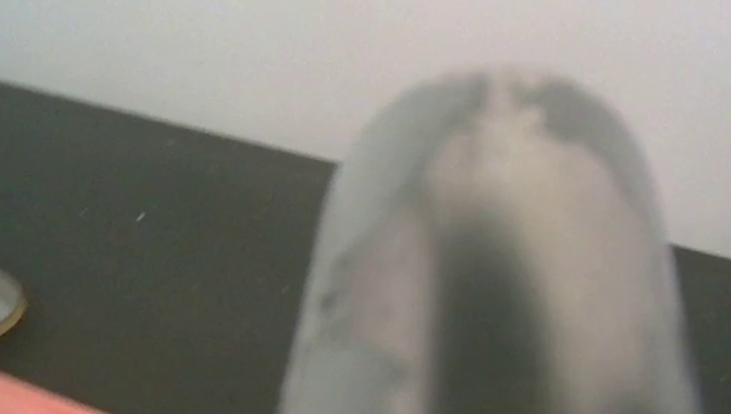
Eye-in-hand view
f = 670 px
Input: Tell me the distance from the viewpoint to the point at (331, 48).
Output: 0.519 m
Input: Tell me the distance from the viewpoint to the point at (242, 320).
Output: 0.433 m
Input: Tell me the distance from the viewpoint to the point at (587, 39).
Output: 0.433 m
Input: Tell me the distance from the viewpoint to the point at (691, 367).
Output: 0.390 m
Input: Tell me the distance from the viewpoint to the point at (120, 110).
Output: 0.650 m
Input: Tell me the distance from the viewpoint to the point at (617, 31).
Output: 0.422 m
